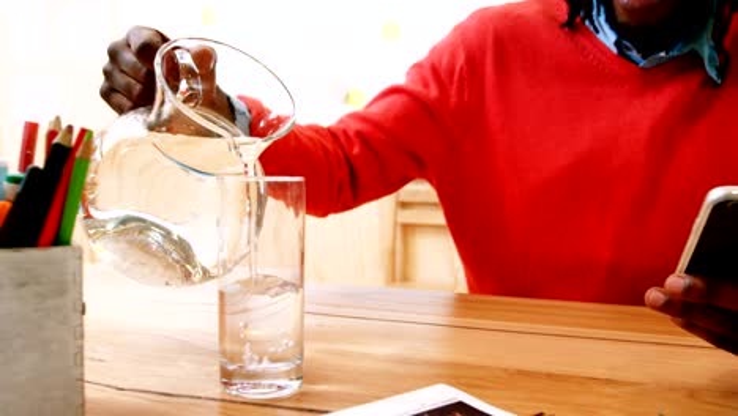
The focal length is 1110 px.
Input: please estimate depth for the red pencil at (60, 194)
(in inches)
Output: 26.0
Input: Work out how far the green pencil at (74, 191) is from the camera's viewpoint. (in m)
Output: 0.663
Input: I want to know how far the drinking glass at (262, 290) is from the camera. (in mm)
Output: 801
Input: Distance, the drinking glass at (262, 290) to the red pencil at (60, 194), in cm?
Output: 19.0
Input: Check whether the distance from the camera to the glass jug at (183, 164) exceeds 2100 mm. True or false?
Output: False
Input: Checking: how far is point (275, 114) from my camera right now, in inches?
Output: 37.3
